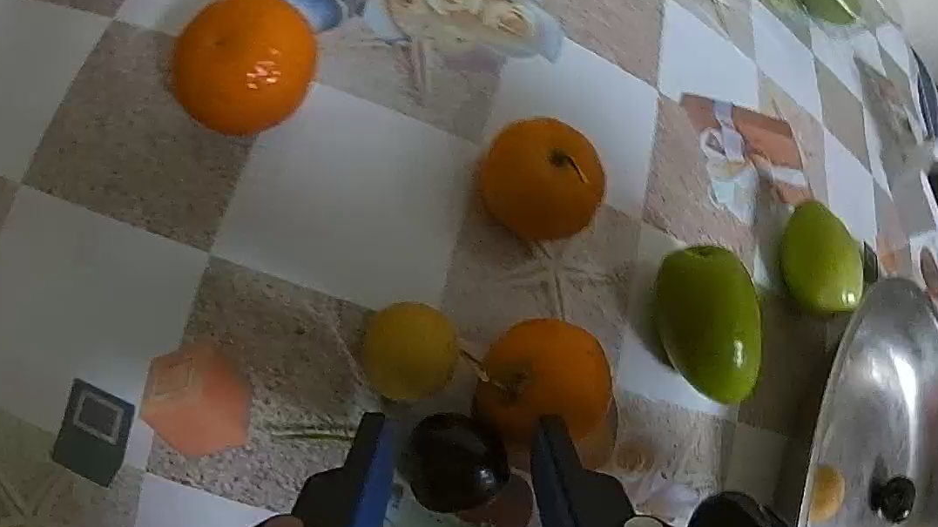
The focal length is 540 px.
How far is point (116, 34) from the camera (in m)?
0.130
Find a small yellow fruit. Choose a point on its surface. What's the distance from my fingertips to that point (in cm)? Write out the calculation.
Where the fingertips would meet: at (456, 427), depth: about 13.1 cm
Small yellow fruit: at (409, 349), depth: about 13.0 cm
Forward = object depth - fingertip depth = 13.0 - 13.1 = -0.1 cm
Right of the fingertips: about -1.1 cm
Down from the fingertips: about -2.0 cm
Total distance = sqrt(forward^2 + right^2 + down^2) = sqrt((-0.1)^2 + (-1.1)^2 + (-2.0)^2) = 2.3 cm
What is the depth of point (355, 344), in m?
0.144
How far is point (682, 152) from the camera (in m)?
0.200
